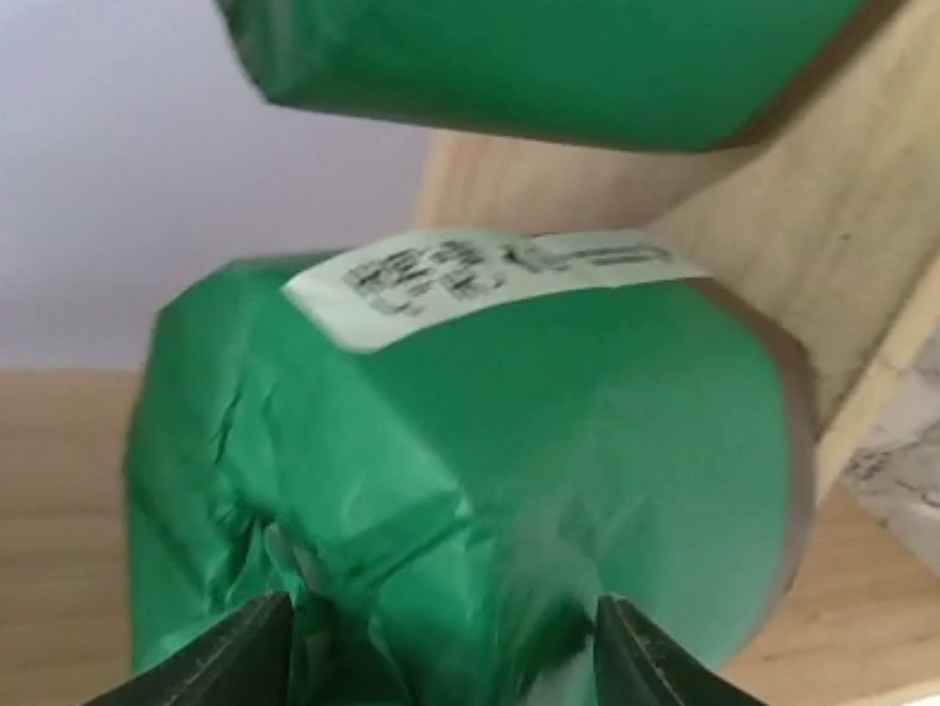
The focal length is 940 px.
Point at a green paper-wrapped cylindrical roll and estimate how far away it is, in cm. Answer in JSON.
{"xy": [637, 27], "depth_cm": 15.8}
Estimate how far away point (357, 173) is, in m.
0.469
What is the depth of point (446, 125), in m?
0.180
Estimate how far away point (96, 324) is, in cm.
39.6
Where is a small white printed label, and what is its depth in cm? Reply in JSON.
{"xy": [419, 278], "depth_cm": 15.3}
